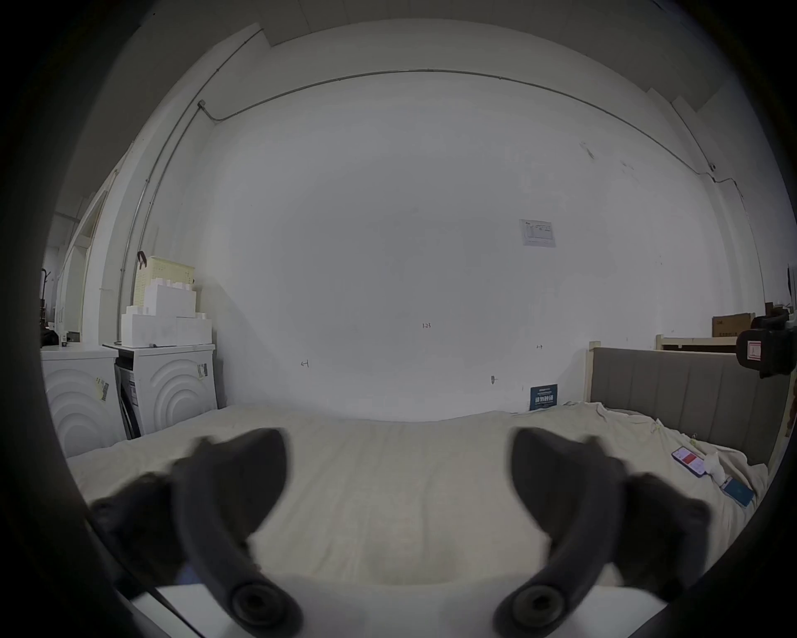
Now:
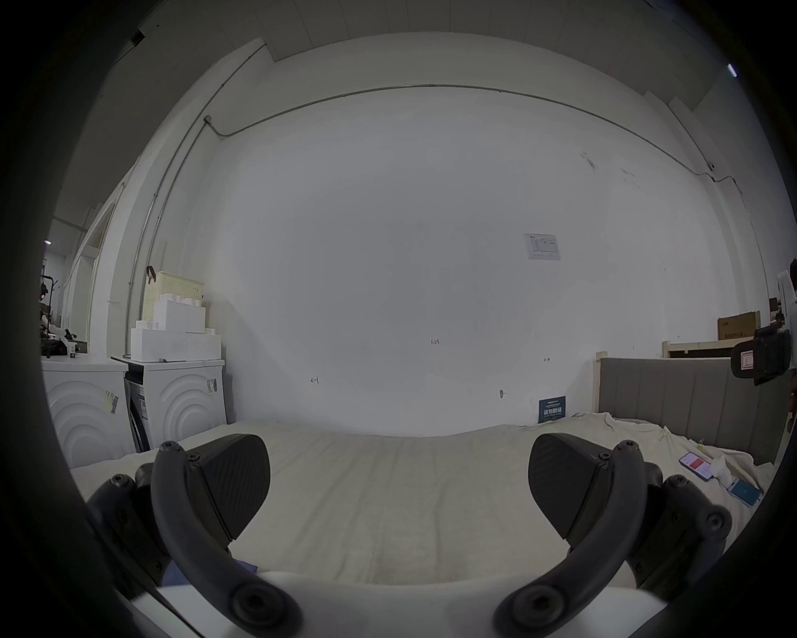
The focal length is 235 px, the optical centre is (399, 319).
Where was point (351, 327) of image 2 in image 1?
[342, 310]
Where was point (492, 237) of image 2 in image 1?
[486, 221]
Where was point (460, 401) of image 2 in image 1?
[451, 386]
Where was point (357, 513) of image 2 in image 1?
[344, 498]
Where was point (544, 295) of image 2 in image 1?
[538, 282]
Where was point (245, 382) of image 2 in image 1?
[236, 367]
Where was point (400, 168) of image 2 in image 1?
[395, 151]
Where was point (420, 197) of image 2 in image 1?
[414, 180]
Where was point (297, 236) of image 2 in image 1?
[288, 218]
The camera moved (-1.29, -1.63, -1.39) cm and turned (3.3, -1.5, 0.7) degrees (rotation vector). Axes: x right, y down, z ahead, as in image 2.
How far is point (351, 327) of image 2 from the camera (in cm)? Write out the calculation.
Match in image 1: (342, 310)
Lens distortion: small
Corrected for the turn = (342, 310) rotated by (-3.3, 1.5, -0.7) degrees = (348, 324)
Disparity in x = 348 - 351 = -3 px, too small to triangulate
Estimated depth ~ 120.5 cm
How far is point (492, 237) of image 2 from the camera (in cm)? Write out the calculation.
Match in image 1: (486, 221)
Lens distortion: too large to triangulate
Estimated depth ~ 118.6 cm
